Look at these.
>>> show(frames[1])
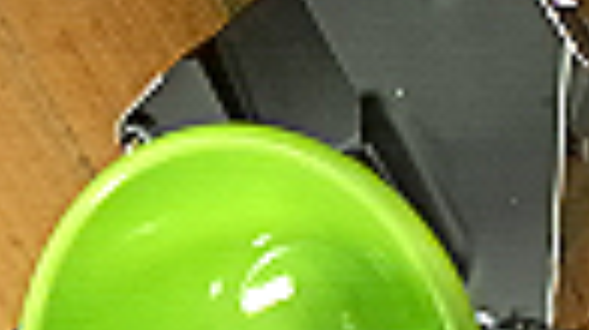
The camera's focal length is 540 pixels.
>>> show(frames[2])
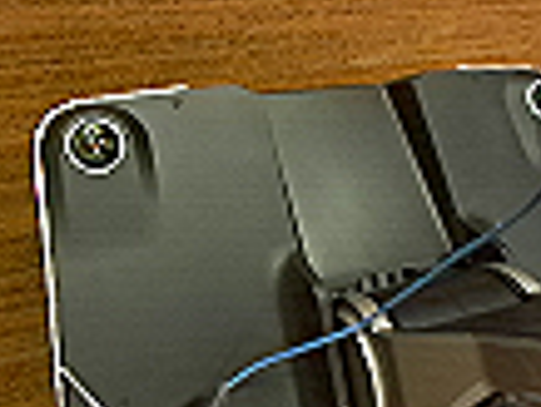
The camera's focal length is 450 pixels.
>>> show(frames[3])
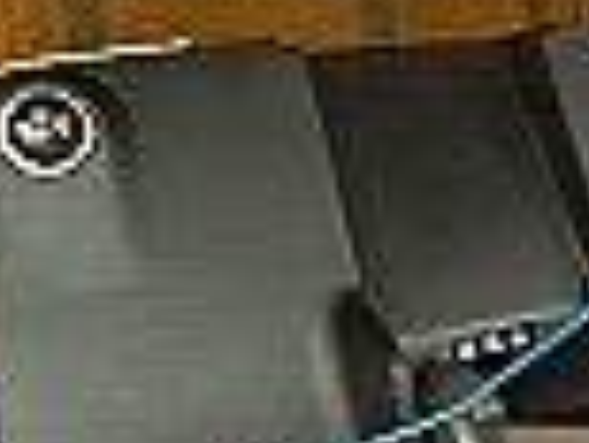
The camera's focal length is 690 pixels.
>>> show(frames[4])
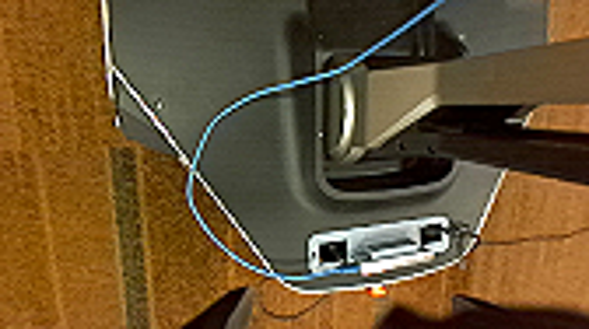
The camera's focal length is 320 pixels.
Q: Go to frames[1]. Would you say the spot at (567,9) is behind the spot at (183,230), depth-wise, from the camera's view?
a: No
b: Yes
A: b
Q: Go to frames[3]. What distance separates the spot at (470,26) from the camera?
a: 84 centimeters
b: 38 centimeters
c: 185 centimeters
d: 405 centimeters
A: a
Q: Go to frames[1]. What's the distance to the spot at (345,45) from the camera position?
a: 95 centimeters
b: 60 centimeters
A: b
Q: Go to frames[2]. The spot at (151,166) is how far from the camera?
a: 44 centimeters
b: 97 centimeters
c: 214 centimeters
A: a
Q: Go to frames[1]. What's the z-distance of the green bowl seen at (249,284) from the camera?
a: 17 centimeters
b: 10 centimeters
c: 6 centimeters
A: a
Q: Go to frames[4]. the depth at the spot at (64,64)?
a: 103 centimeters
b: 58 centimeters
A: b
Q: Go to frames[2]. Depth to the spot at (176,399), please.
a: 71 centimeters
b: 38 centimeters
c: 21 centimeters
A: b
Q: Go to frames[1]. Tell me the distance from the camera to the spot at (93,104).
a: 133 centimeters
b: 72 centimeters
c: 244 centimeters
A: a
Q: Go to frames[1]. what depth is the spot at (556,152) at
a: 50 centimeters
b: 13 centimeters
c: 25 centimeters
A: a
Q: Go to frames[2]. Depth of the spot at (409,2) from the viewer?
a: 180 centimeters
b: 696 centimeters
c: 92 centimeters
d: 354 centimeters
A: c
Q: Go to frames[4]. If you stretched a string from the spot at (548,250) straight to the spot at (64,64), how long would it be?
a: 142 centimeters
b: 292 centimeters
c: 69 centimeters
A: a
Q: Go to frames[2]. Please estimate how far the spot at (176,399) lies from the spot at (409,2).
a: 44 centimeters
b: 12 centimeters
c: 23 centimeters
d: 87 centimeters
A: d
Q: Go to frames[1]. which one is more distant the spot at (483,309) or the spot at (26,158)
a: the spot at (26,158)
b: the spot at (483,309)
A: a
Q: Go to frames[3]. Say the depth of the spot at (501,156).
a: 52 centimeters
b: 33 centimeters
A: a
